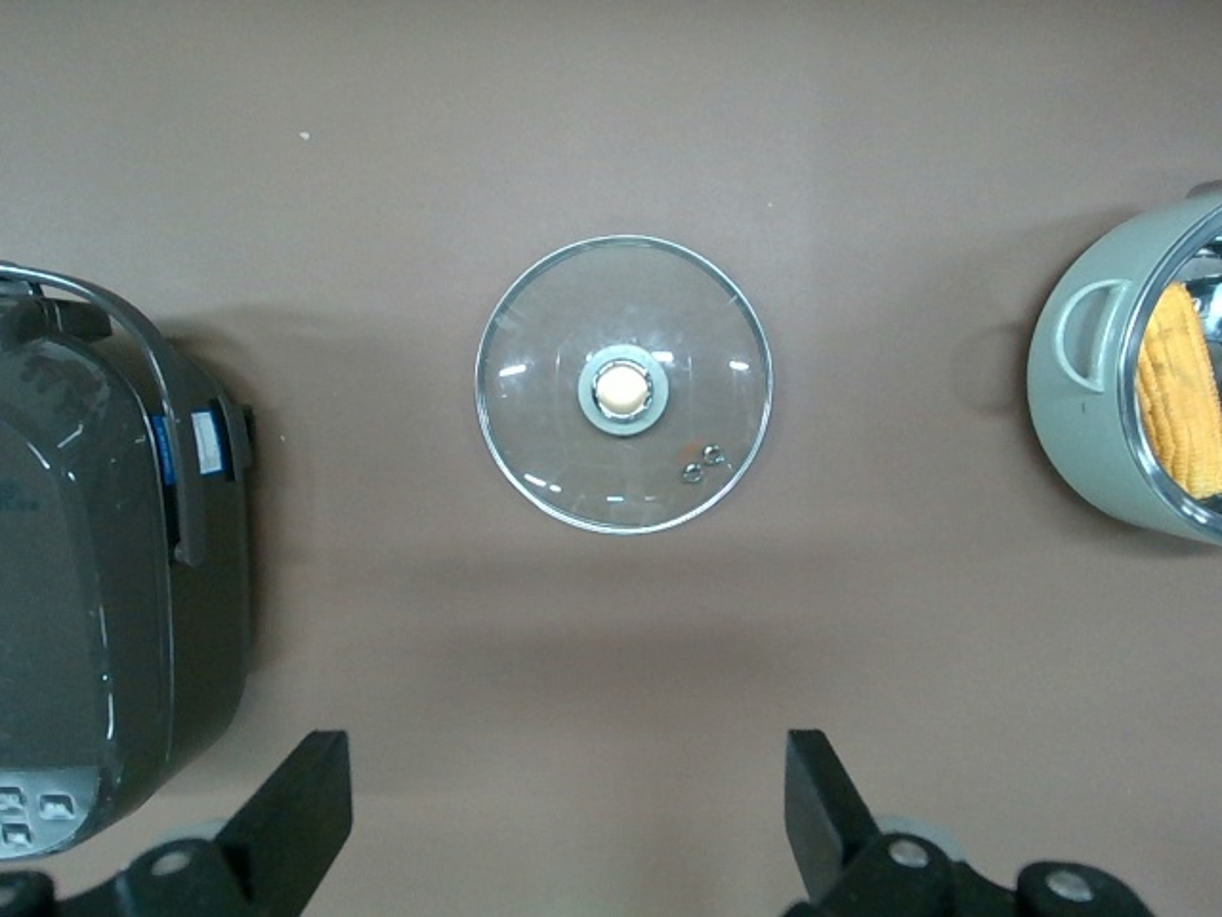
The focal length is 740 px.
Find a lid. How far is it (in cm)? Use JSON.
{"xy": [556, 442], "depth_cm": 60.7}
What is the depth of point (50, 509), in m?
0.424
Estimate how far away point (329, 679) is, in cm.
63.7
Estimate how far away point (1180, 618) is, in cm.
60.2
